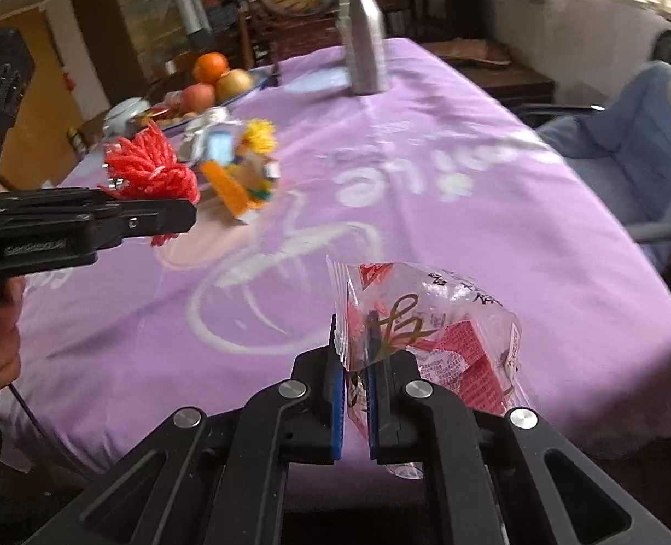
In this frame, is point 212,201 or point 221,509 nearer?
point 221,509

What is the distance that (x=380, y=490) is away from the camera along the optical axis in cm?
14.8

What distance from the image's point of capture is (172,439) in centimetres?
6.2

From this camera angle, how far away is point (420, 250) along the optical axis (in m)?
0.246

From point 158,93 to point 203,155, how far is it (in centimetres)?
205.0

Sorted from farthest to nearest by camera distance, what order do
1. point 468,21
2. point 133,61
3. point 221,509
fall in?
point 133,61
point 468,21
point 221,509

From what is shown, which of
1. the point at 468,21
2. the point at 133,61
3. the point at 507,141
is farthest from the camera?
the point at 133,61

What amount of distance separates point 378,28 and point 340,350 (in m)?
0.508

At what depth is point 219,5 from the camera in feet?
11.796

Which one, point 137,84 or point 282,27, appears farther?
point 137,84

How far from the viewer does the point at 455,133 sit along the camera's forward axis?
0.343m

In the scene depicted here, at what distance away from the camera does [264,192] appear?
33.6 cm

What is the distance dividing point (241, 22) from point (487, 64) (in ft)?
3.724

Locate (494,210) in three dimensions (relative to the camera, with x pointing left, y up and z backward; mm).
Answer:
(-130, 49, -251)

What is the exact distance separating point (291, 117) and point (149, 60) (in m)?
2.470

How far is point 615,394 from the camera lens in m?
0.135

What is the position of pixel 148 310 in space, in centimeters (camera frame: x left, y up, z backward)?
(16.9, -3.8, -27.0)

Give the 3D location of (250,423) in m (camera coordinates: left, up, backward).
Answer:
(0.019, -0.035, -0.070)

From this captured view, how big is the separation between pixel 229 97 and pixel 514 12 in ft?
4.560

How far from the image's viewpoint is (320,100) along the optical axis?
51.3 cm

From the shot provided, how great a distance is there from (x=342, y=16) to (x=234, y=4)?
4.982 meters

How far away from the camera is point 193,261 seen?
0.987ft

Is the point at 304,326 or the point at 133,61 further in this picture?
the point at 133,61
